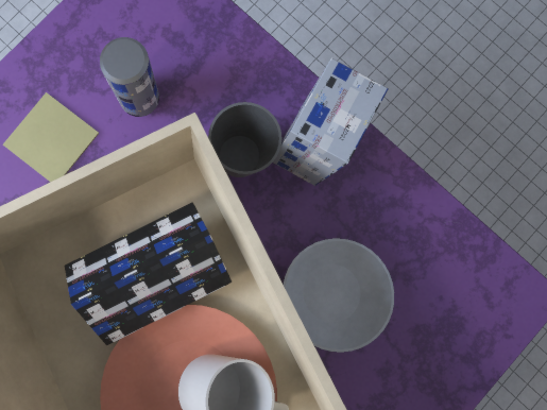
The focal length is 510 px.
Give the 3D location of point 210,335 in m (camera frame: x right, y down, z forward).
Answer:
(-0.078, 0.162, 0.629)

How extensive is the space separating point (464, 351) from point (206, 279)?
344 mm

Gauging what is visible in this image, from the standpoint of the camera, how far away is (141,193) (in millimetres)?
645

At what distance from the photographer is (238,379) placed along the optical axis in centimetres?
62.4

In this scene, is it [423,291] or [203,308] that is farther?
[423,291]

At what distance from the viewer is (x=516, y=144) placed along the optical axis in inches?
61.17

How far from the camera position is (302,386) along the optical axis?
0.65 m

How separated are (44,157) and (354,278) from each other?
430 millimetres

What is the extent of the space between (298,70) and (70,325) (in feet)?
1.47

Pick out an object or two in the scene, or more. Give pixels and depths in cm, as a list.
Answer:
- box (329, 123): 52.5 cm
- cup (245, 138): 67.0 cm
- plate (154, 381): 61.9 cm
- bowl (340, 293): 66.4 cm

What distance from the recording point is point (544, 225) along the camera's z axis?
5.044 ft

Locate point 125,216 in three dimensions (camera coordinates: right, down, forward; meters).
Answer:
(-0.190, 0.014, 0.639)

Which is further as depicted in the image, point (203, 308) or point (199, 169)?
point (199, 169)

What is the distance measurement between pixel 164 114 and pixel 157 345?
29.9 cm

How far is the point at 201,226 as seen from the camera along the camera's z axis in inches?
21.93

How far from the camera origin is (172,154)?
1.878ft

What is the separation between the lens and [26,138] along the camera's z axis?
0.63 metres
